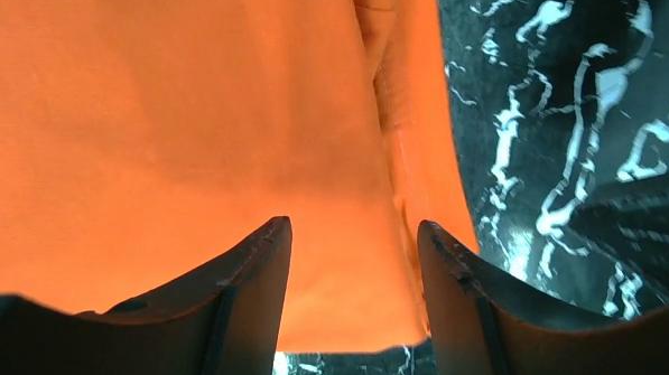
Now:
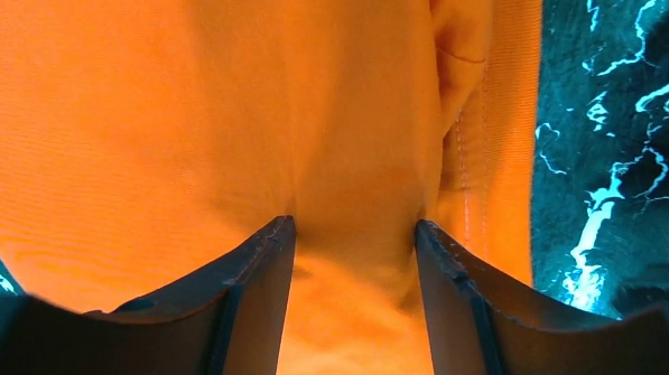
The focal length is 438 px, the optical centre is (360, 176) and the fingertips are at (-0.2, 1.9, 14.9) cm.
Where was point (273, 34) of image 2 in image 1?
[214, 8]
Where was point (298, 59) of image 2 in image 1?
[244, 32]
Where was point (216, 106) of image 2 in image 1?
[168, 84]
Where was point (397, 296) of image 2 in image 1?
[361, 228]
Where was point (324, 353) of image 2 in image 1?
[306, 294]
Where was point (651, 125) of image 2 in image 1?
[530, 50]
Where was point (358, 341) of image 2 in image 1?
[332, 276]
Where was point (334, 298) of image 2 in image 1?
[307, 239]
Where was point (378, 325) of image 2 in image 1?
[348, 256]
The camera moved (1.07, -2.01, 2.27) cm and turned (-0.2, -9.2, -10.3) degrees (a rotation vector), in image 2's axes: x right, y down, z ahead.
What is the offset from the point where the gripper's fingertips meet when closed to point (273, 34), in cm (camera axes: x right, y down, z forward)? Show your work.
Match in image 1: (214, 8)
Lens distortion: small
Corrected for the turn = (214, 8) rotated by (0.2, 9.2, 10.3) degrees = (319, -5)
Parallax in x = 319 - 273 = 46 px
Pixels from centre = 319 - 360 = -41 px
Depth = (focal length * move right - pixels from centre * move ahead) / parallax = (438 * 1.07 - (-41) * 2.27) / 46 = (468.66 - (-93.07)) / 46 = 561.73 / 46 = 12.2 cm
Right of the camera = (x - centre x) * depth / focal length = (273 - 360) * 12.2 / 438 = -2.4 cm
Down from the camera = (y - centre y) * depth / focal length = (34 - 176) * 12.2 / 438 = -4.0 cm
Offset = (right, down, depth) - fingertips = (-2.4, -4.0, 12.2) - (-0.2, 1.9, 14.9) = (-2.2, -5.9, -2.7) cm
If I closed now, would that point be between the fingertips? no
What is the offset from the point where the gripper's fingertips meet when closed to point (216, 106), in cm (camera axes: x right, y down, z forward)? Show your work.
Match in image 1: (168, 84)
Lens distortion: small
Corrected for the turn = (168, 84) rotated by (0.2, 9.2, 10.3) degrees = (265, 62)
Parallax in x = 265 - 216 = 49 px
Pixels from centre = 265 - 360 = -95 px
Depth = (focal length * move right - pixels from centre * move ahead) / parallax = (438 * 1.07 - (-95) * 2.27) / 49 = (468.66 - (-215.65)) / 49 = 684.31 / 49 = 14.0 cm
Right of the camera = (x - centre x) * depth / focal length = (216 - 360) * 14.0 / 438 = -4.6 cm
Down from the camera = (y - centre y) * depth / focal length = (106 - 176) * 14.0 / 438 = -2.2 cm
Offset = (right, down, depth) - fingertips = (-4.6, -2.2, 14.0) - (-0.2, 1.9, 14.9) = (-4.4, -4.1, -0.9) cm
If I closed now, would that point be between the fingertips? no
